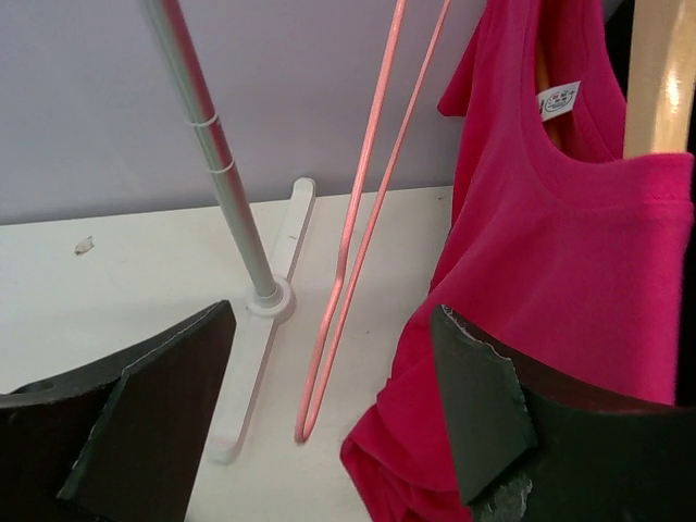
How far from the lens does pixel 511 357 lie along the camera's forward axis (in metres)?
0.099

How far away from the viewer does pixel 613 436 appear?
52 mm

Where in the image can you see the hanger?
(348, 230)

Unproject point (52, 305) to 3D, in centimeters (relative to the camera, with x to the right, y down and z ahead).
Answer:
(-38.7, 4.9, 55.2)

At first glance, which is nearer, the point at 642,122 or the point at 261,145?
the point at 642,122

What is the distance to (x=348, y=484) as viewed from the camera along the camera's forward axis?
17.03 inches

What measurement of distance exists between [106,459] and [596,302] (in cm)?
16.9

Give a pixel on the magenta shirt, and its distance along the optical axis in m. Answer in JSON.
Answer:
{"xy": [566, 273], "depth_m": 0.193}

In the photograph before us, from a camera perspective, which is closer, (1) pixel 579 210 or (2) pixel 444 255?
(1) pixel 579 210

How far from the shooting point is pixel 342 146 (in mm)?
566

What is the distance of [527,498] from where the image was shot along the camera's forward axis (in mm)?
76

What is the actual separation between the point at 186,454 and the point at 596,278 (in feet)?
0.520

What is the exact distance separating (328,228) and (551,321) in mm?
417

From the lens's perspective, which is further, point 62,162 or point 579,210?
point 62,162

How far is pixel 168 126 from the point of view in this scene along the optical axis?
514mm

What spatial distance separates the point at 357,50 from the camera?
452 millimetres

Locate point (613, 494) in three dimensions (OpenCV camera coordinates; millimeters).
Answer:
(36, 30, 57)

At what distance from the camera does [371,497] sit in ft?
1.373

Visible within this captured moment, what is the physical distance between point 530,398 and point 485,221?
26.4 centimetres
